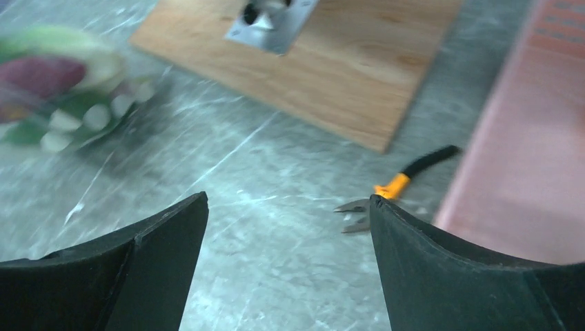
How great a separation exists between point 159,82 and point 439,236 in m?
0.458

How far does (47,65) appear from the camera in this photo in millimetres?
320

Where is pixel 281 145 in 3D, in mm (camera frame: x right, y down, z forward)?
(-20, -23, 360)

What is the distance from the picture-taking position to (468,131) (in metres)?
0.309

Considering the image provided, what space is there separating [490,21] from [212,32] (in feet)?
1.186

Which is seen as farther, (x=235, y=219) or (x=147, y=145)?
(x=147, y=145)

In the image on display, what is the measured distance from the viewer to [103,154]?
426 mm

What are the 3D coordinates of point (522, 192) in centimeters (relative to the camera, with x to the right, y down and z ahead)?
(20.9, 2.6, 27.6)

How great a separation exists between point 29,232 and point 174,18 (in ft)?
1.228

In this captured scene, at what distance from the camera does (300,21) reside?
397 mm

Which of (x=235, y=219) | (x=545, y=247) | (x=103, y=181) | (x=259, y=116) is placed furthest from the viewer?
(x=103, y=181)

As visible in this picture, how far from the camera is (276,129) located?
36.9cm

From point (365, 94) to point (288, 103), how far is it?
9.2 cm

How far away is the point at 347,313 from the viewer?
0.283m

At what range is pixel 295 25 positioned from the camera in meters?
0.397

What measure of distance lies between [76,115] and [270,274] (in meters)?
0.278

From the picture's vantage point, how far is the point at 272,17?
15.52 inches

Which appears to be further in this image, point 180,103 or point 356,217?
point 180,103

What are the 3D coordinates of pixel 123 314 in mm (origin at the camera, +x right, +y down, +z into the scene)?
(-47, 40, 79)

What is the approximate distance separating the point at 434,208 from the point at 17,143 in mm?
434

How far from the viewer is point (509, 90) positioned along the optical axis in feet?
1.010

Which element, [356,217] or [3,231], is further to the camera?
[3,231]

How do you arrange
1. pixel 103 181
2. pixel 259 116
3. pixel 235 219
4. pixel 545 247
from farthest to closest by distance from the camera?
pixel 103 181 > pixel 259 116 > pixel 235 219 > pixel 545 247
